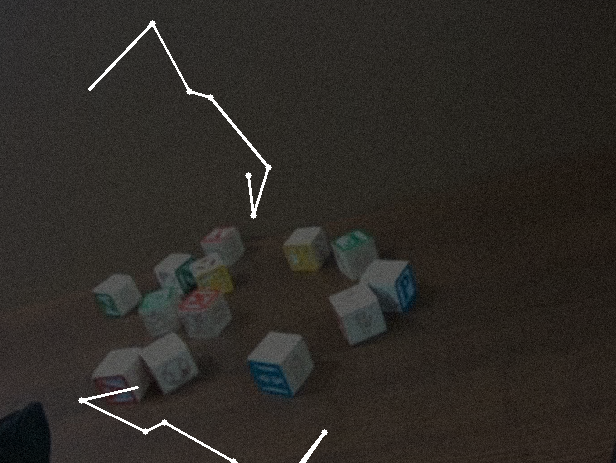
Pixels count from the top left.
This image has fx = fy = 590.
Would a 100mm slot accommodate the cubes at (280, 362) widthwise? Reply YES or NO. YES
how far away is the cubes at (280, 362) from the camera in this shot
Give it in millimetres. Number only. 385
